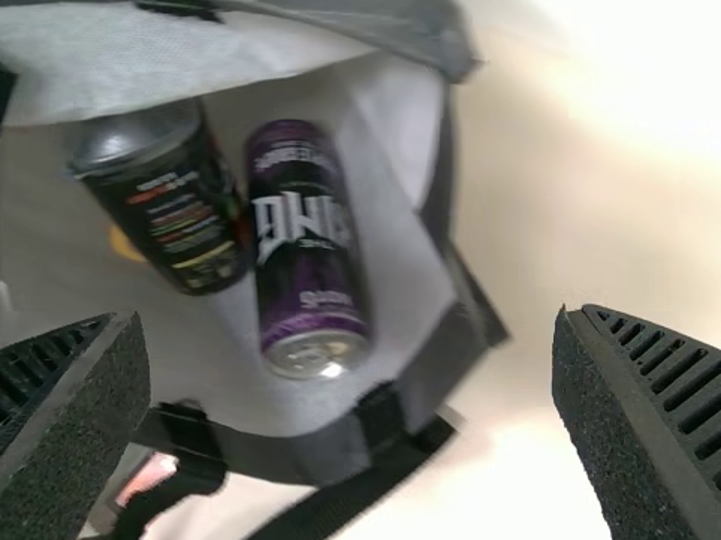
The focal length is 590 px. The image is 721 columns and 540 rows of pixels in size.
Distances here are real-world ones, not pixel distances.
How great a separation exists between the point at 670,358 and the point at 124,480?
0.311 meters

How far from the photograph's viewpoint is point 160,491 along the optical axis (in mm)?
296

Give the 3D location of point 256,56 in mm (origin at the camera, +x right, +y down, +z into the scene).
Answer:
(-36, -75, 209)

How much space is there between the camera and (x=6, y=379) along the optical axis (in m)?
0.091

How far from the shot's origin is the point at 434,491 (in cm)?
29.3

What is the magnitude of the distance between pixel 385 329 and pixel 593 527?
0.457 feet

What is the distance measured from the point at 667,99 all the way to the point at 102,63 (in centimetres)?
34.6

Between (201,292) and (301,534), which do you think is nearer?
(301,534)

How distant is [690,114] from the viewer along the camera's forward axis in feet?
1.227

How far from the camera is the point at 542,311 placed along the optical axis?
32.8 centimetres

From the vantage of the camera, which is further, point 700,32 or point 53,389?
point 700,32

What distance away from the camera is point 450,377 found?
0.854ft

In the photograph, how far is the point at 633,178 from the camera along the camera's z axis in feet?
1.178

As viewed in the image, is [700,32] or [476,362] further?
[700,32]

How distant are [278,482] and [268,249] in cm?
12.0

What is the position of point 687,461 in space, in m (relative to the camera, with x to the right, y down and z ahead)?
(0.040, 0.024, 0.069)

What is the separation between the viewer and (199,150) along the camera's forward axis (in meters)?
0.303

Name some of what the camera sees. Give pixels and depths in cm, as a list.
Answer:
- dark cylinder [175, 205]: 30.8 cm
